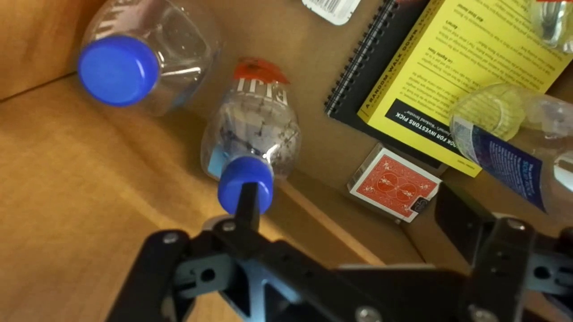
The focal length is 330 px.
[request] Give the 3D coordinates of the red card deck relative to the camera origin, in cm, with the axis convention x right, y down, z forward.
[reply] (12.0, 2.5, 37.3)
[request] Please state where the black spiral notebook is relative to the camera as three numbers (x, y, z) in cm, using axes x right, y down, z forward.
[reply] (7.0, -7.7, 32.9)
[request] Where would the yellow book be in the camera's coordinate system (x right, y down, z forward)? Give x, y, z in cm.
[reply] (14.5, -7.8, 29.9)
